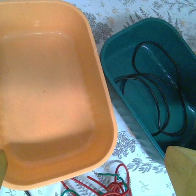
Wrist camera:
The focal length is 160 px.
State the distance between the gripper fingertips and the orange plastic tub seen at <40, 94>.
Close to 18.4 centimeters.
